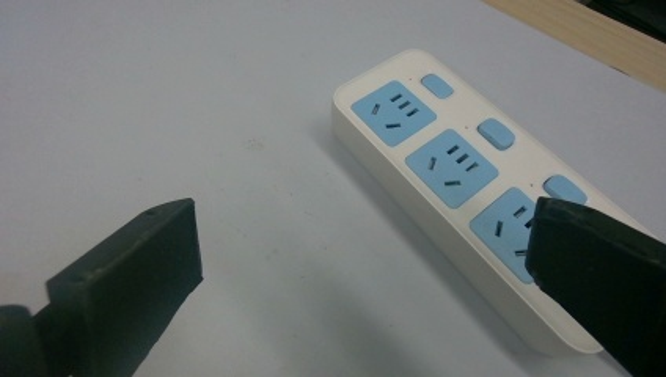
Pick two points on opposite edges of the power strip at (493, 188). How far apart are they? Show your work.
Physical span: about 7.3 cm
Edges: (443, 251), (533, 140)
Span in pixels = sqrt((533 - 443)^2 + (251 - 140)^2) = 143 px
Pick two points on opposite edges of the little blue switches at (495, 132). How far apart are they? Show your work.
Physical span: about 1.7 cm
Edges: (485, 121), (509, 146)
Span in pixels = sqrt((509 - 485)^2 + (146 - 121)^2) = 35 px
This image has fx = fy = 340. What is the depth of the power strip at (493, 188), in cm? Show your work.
Depth = focal length * physical span / span in pixels = 340 * 7.3 / 143 = 17.4 cm
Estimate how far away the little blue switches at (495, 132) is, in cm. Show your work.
Depth = focal length * physical span / span in pixels = 340 * 1.7 / 35 = 16.5 cm
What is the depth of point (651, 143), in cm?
21.0
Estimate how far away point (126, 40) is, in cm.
24.3
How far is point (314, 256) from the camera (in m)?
0.171
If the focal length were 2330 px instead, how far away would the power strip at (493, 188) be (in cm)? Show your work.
Depth = focal length * physical span / span in pixels = 2330 * 7.3 / 143 = 118.9 cm
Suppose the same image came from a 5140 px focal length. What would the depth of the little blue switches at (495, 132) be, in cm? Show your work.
Depth = focal length * physical span / span in pixels = 5140 * 1.7 / 35 = 249.7 cm
